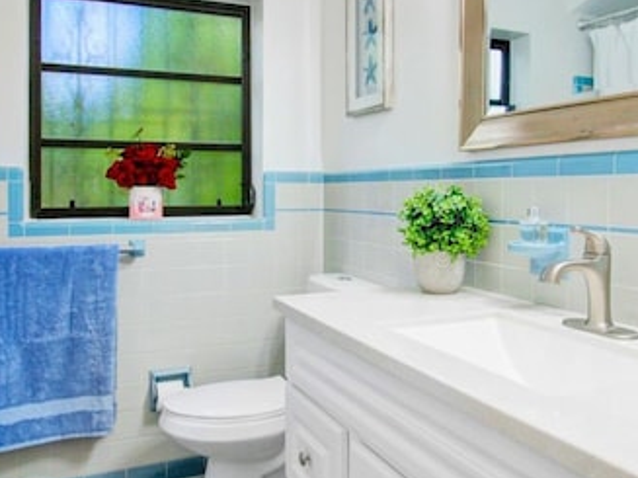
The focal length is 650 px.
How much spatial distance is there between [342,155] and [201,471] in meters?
1.31

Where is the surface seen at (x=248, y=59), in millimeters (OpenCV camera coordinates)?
(-283, -713, 2630)

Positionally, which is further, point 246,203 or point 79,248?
point 246,203

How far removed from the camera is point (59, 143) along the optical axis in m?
2.36

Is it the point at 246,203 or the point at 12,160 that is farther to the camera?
the point at 246,203

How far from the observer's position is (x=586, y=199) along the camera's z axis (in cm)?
136

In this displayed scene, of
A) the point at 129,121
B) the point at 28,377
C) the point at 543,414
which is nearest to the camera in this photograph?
the point at 543,414

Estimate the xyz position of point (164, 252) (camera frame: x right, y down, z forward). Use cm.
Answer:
(-56, 5, 235)

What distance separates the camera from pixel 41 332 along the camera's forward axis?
6.96 ft

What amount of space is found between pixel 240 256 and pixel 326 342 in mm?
1192

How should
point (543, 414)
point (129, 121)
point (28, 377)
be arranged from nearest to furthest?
1. point (543, 414)
2. point (28, 377)
3. point (129, 121)

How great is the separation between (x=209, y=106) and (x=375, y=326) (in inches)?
63.1

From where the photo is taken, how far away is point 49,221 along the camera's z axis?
222 cm

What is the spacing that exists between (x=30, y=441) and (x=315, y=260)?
1214 millimetres

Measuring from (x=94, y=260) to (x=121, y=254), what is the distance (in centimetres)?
11

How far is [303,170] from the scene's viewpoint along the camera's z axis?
8.41 ft

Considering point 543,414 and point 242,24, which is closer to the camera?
point 543,414

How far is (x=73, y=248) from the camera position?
217 centimetres

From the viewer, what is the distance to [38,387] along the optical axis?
83.4 inches

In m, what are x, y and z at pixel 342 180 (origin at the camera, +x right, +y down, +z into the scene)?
(0.08, -0.21, 2.42)

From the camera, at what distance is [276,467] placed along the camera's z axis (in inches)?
79.6

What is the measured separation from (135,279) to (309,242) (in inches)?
27.0

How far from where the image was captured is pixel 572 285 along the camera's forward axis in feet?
4.62
